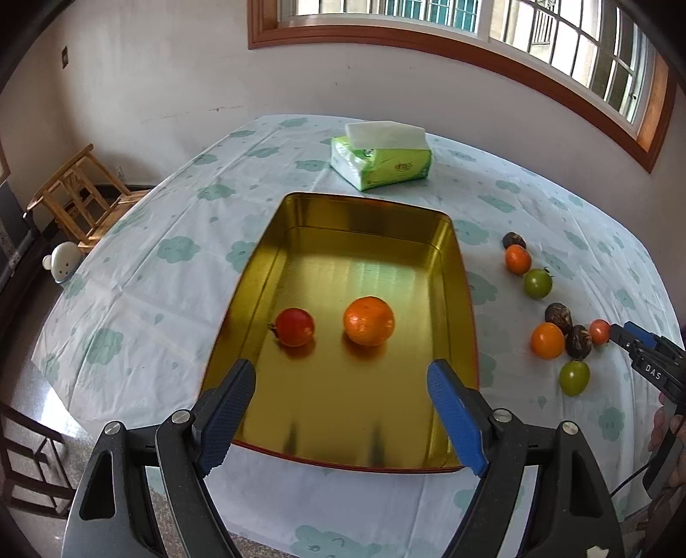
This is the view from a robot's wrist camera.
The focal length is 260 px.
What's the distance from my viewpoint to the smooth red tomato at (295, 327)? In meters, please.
0.197m
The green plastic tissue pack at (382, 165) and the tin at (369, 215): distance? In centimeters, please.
11.2cm
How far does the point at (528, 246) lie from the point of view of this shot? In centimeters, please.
30.9cm
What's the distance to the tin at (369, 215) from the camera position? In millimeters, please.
271mm
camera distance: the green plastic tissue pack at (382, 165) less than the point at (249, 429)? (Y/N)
N
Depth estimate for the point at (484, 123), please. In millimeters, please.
609mm
